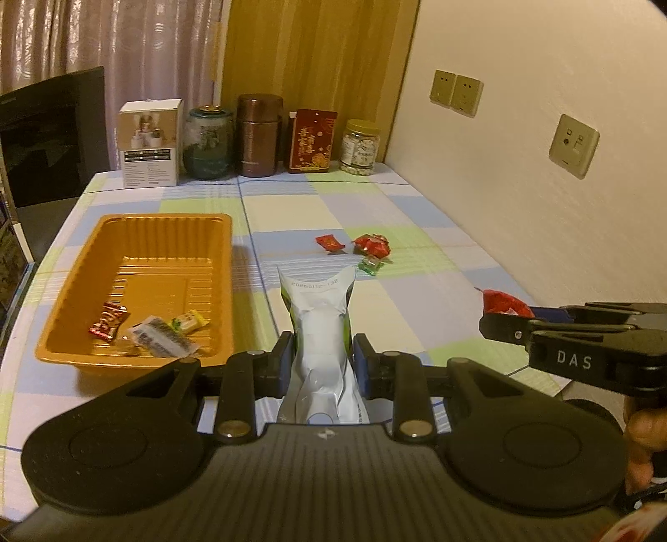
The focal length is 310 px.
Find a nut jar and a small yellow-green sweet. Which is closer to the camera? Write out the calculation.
Nut jar: pixel (360, 147), depth ≈ 77.9 cm
Small yellow-green sweet: pixel (189, 322), depth ≈ 34.4 cm
Depths: 34.4 < 77.9
Closer to the camera: small yellow-green sweet
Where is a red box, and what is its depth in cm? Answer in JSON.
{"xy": [312, 141], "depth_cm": 72.9}
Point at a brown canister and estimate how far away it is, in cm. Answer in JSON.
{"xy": [259, 136], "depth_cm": 67.1}
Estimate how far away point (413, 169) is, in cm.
82.5
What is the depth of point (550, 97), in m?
0.40
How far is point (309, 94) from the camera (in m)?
0.74
